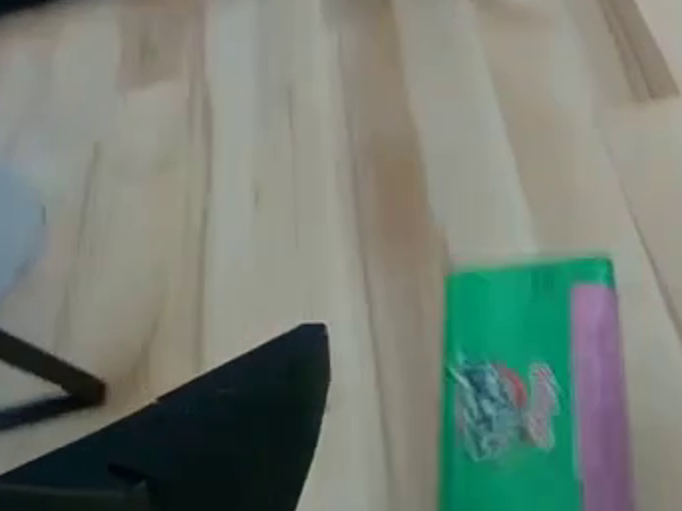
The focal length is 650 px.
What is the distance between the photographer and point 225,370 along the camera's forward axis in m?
0.093

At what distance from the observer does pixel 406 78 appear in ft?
1.165

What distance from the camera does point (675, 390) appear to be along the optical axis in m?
0.228

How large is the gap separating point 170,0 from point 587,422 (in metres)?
0.426

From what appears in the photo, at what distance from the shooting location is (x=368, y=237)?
0.311 meters

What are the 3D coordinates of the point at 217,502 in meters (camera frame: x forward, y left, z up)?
(0.077, 0.013, -0.028)

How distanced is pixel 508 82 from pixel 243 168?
148 mm

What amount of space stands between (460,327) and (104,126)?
330 millimetres

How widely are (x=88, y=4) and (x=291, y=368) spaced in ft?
1.517

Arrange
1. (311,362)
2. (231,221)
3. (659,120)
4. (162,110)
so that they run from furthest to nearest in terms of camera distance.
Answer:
1. (162,110)
2. (231,221)
3. (659,120)
4. (311,362)

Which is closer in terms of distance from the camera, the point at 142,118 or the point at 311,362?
the point at 311,362

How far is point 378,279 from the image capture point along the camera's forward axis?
29.8 cm

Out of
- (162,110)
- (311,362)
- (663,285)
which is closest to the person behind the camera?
(311,362)

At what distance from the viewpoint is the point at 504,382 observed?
0.127m

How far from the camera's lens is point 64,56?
457 millimetres

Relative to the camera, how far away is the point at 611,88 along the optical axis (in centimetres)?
30.7

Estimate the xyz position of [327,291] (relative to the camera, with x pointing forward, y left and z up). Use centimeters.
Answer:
(30.3, 0.5, -1.6)

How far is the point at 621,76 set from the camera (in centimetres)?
30.9

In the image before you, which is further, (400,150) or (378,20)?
(378,20)

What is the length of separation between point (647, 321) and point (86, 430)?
246 millimetres

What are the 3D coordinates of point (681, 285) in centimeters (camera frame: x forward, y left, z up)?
(24.7, -14.1, -1.3)

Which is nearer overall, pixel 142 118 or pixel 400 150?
pixel 400 150
